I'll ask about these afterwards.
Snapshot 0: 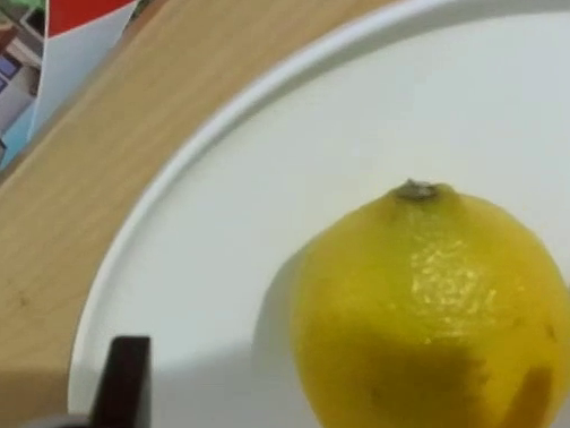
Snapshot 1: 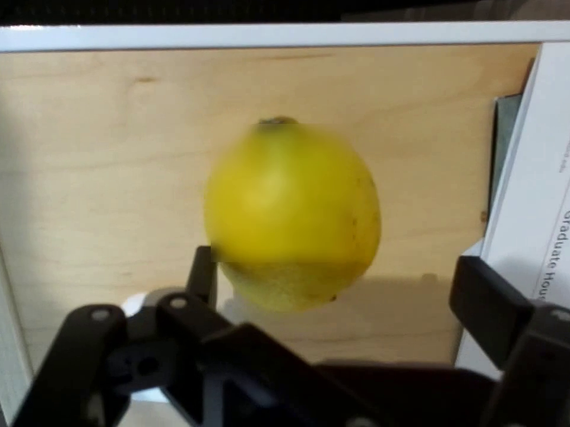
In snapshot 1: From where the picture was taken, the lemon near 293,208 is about 150 mm away.
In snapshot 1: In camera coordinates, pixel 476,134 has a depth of 208 mm.
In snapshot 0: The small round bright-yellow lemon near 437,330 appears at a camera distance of 186 mm.
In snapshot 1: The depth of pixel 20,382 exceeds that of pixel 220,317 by 105 mm.
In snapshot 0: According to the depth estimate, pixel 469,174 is 233 mm from the camera.
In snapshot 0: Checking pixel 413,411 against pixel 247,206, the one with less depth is pixel 413,411.
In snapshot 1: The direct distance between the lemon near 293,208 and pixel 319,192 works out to 11 mm.
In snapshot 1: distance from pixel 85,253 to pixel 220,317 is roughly 117 mm
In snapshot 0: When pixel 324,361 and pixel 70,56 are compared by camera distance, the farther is pixel 70,56.
